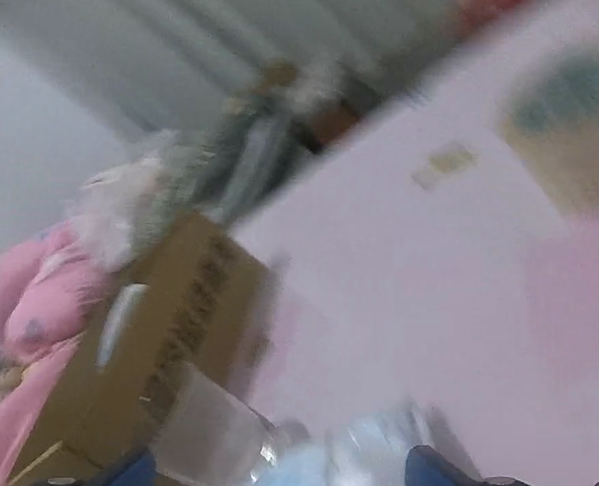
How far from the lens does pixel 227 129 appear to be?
120.3cm

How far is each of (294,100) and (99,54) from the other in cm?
231.1

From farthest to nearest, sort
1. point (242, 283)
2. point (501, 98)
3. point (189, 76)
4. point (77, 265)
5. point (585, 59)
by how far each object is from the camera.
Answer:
point (189, 76), point (77, 265), point (242, 283), point (501, 98), point (585, 59)

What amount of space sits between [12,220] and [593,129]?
3.216m

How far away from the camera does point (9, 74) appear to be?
288.5cm

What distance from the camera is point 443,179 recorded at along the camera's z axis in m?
0.390

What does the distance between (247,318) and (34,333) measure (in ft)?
1.898

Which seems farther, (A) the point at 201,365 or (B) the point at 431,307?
(A) the point at 201,365

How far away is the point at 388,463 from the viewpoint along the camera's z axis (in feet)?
0.539

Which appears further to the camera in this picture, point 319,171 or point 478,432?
point 319,171

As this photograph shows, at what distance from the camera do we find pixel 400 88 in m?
2.333

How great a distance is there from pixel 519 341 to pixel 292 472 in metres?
0.122

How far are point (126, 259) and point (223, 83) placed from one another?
2.410 metres

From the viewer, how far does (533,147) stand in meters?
0.249

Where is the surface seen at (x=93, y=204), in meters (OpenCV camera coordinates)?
(-0.429, -0.092, 1.018)

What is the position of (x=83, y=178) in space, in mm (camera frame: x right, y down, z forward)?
(-1444, -474, 3244)

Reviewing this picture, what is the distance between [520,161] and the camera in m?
0.322

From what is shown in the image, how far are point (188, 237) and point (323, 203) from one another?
15.3 cm

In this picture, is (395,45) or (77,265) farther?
(395,45)

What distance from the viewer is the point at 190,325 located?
17.39 inches

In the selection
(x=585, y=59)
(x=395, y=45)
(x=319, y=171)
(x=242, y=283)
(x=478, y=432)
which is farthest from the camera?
(x=395, y=45)

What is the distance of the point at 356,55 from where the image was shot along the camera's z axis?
2.869 meters

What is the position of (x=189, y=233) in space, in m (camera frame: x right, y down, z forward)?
(-0.108, -0.011, 0.502)
